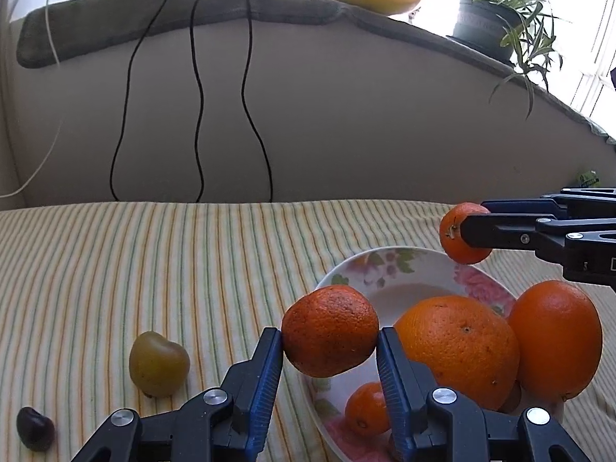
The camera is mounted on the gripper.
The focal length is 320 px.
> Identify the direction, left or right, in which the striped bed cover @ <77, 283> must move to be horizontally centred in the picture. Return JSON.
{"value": "right"}
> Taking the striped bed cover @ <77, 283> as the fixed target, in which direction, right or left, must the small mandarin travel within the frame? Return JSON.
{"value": "left"}
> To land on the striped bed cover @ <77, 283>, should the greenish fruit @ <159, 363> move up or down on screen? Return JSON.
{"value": "up"}
